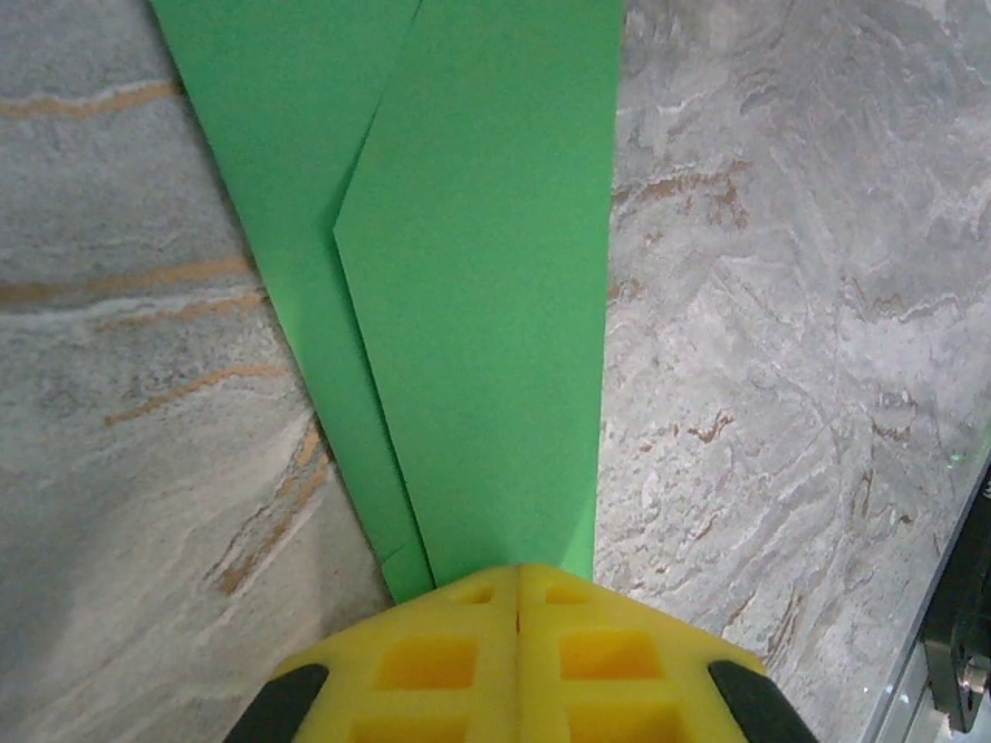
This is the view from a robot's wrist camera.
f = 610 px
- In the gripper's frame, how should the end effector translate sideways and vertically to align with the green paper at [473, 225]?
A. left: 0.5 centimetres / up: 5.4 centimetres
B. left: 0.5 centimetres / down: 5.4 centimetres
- A
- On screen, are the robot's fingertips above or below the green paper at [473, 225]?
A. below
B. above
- A
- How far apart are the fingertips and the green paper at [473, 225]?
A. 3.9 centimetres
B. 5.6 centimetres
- B
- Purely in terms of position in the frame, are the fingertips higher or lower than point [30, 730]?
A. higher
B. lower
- A
